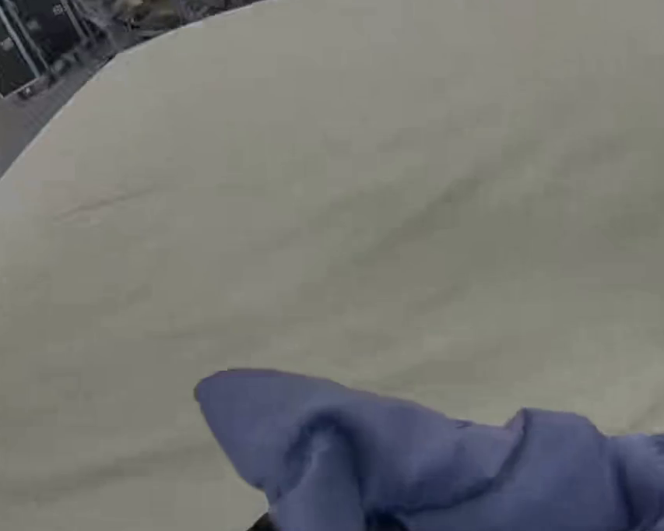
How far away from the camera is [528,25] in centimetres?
59.7

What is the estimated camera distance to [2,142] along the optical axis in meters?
3.238

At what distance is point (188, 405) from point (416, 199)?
247 millimetres

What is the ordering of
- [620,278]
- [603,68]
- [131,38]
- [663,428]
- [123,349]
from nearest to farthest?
1. [663,428]
2. [620,278]
3. [123,349]
4. [603,68]
5. [131,38]

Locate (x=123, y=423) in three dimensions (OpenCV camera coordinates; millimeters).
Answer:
(-160, 116, 297)

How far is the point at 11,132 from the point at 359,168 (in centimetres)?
431.7

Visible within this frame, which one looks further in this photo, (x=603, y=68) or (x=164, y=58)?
(x=164, y=58)

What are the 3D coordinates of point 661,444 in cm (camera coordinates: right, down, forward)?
(18.8, 9.4, 19.1)

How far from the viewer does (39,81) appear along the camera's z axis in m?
3.984

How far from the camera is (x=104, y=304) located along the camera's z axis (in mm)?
397

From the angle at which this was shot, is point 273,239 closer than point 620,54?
Yes

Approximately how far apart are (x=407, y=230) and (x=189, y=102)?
20.10 inches

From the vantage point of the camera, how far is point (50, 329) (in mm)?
398

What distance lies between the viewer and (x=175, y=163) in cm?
54.7

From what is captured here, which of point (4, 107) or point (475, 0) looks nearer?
point (475, 0)

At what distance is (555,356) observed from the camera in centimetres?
25.0

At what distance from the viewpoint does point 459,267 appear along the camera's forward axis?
31.5 cm

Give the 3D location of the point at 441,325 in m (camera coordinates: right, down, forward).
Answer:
(0.073, 0.039, 0.287)

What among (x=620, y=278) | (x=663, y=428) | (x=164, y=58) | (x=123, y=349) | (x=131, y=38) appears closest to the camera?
(x=663, y=428)

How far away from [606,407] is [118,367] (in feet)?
1.188

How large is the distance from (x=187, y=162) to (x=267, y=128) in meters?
0.109

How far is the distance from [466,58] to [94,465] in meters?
0.621

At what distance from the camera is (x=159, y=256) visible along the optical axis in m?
0.420
